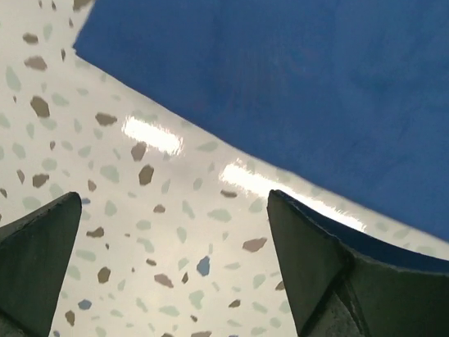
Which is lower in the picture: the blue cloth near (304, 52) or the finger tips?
the finger tips
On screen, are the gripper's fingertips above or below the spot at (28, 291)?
above
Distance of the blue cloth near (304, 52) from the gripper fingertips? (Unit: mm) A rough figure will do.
158mm
